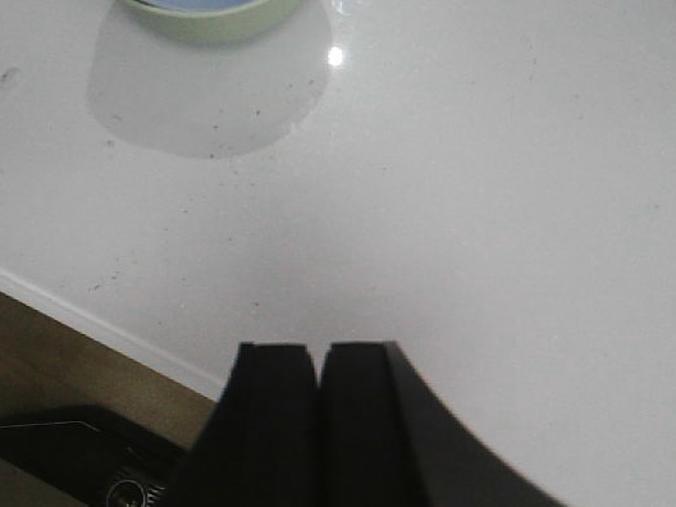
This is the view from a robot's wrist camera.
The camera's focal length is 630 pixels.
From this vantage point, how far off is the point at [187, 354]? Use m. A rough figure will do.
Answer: 0.30 m or so.
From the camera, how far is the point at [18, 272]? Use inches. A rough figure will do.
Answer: The point at [18, 272] sits about 12 in away.
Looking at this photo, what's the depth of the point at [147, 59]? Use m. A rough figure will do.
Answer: 0.35 m, roughly.
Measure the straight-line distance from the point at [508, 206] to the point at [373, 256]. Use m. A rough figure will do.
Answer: Somewhere around 0.08 m.
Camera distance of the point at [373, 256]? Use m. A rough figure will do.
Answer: About 0.32 m from the camera.
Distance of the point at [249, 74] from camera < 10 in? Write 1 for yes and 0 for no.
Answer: 0
